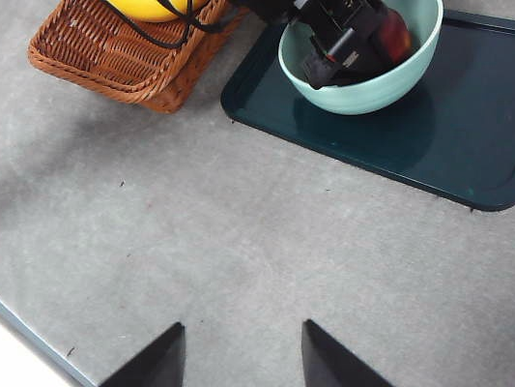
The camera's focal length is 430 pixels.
Input: If this photo were rotated 90 degrees counterclockwise, would the dark tray located at (460, 139) end up nearer the bottom or top?
Output: Top.
Input: Would the bowl located at (374, 94) be cut away before the middle if you cropped the photo bit by bit from its left side?
Output: No.
